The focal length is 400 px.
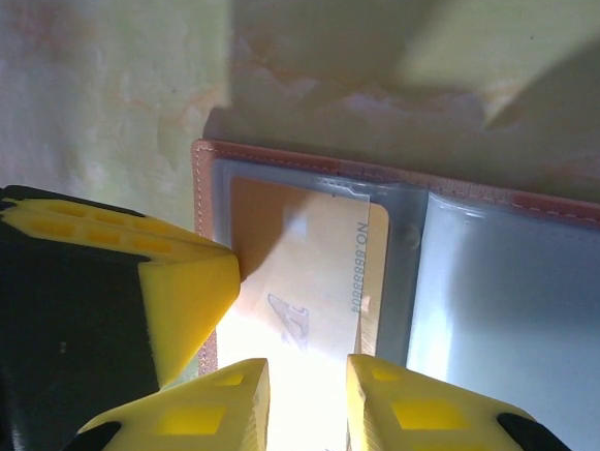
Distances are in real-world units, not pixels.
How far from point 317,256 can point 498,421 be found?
0.062 meters

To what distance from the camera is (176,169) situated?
0.153m

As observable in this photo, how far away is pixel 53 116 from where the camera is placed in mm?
200

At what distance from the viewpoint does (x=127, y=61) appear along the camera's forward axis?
152 mm

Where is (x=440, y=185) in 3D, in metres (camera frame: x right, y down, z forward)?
(0.032, -0.009, 0.093)

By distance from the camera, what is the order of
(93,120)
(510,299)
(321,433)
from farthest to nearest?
(93,120), (321,433), (510,299)

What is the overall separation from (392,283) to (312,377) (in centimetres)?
4.7

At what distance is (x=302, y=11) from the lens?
0.338 ft

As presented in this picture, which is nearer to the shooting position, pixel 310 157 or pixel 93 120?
pixel 310 157

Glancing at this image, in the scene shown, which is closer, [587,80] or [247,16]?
[587,80]

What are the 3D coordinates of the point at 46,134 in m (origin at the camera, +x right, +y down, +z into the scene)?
(-0.134, -0.048, 0.210)

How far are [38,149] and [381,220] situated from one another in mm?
209

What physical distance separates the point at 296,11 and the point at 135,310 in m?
0.086

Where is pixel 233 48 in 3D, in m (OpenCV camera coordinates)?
(-0.020, -0.053, 0.120)

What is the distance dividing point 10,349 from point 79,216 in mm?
39

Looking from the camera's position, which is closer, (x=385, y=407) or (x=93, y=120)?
(x=385, y=407)

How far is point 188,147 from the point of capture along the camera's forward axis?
145mm

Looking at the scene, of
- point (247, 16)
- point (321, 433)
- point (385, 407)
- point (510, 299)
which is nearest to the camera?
point (385, 407)

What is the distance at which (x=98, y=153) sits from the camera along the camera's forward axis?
0.184m

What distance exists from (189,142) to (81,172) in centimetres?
8.8

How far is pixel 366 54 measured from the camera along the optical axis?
0.096 meters

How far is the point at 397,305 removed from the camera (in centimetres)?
10.5

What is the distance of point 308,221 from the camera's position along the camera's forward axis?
113 millimetres
